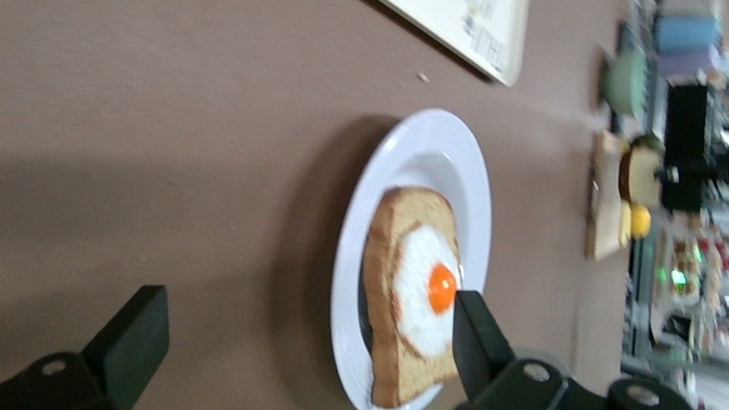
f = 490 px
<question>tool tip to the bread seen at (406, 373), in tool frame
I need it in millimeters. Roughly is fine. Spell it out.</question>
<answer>Right by fifty-one millimetres / down by one hundred two millimetres / forward by one hundred thirty-five millimetres</answer>
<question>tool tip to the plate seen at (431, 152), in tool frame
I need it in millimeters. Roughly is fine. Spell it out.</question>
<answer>Right by seventy-six millimetres / up by thirty-one millimetres / forward by one hundred ninety-seven millimetres</answer>
